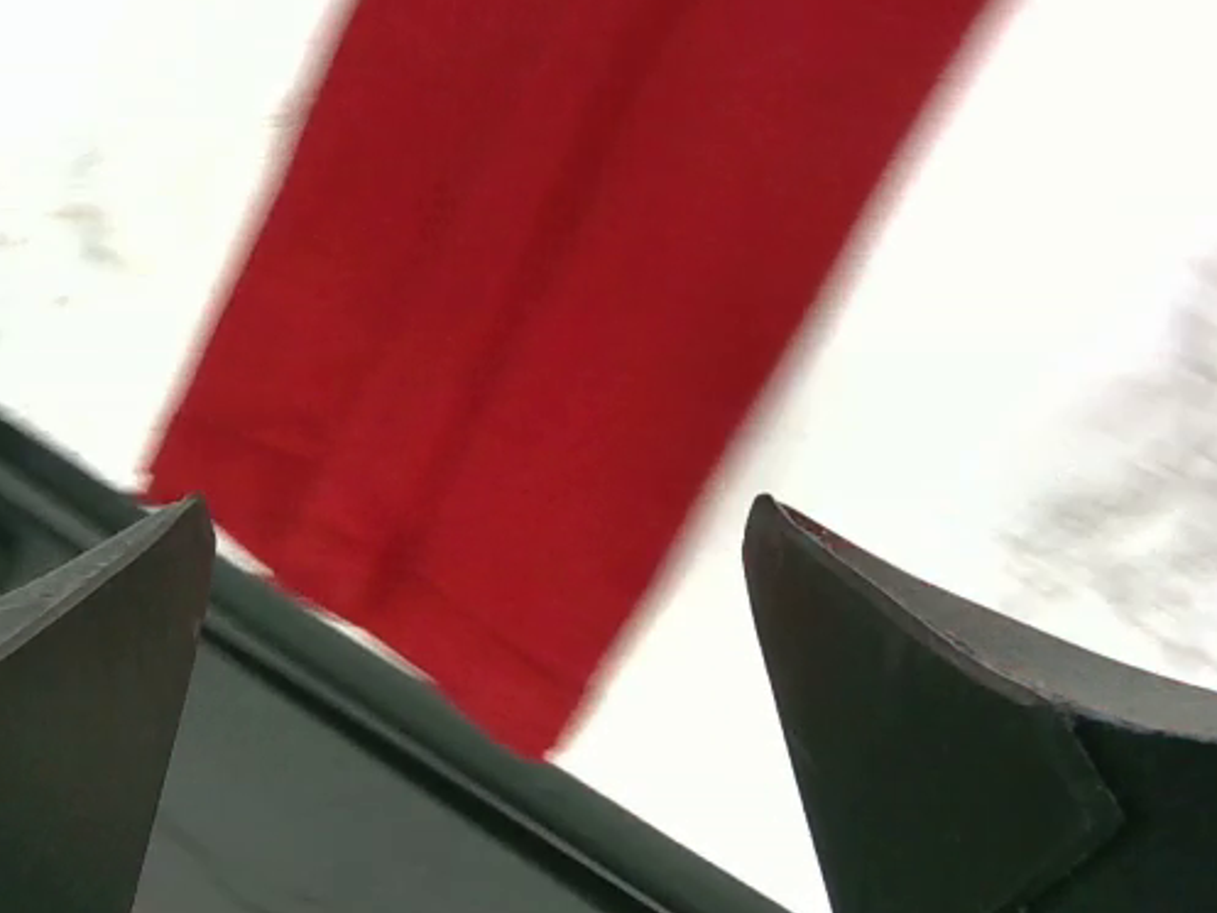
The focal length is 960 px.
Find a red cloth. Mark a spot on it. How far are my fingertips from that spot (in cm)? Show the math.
Where the fingertips would meet: at (472, 528), depth ≈ 14.9 cm
Red cloth: at (650, 37), depth ≈ 28.2 cm
Forward = object depth - fingertip depth = 28.2 - 14.9 = 13.3 cm
Right of the fingertips ≈ 5.1 cm
Down from the fingertips ≈ -12.6 cm
Total distance = √(forward² + right² + down²) = √(13.3² + 5.1² + (-12.6)²) = 19.0 cm
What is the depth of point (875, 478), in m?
0.280
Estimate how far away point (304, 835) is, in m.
0.336
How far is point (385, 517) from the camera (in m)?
0.312
